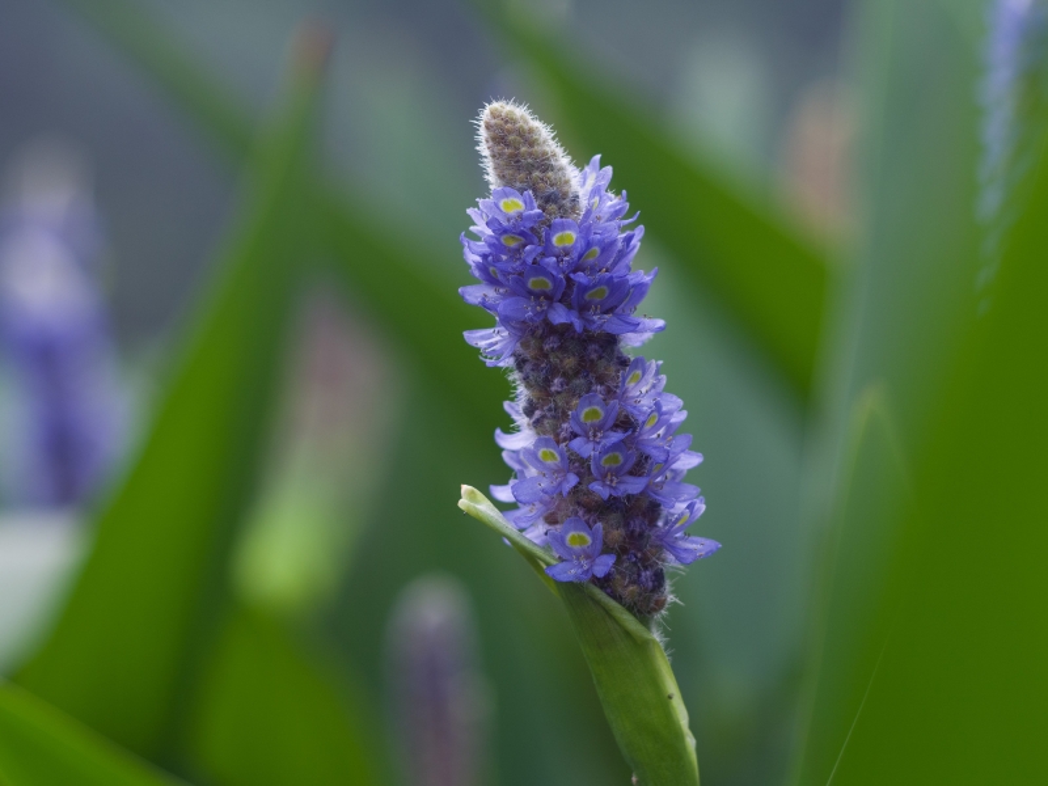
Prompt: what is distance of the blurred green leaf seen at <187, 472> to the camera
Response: 30.1 centimetres

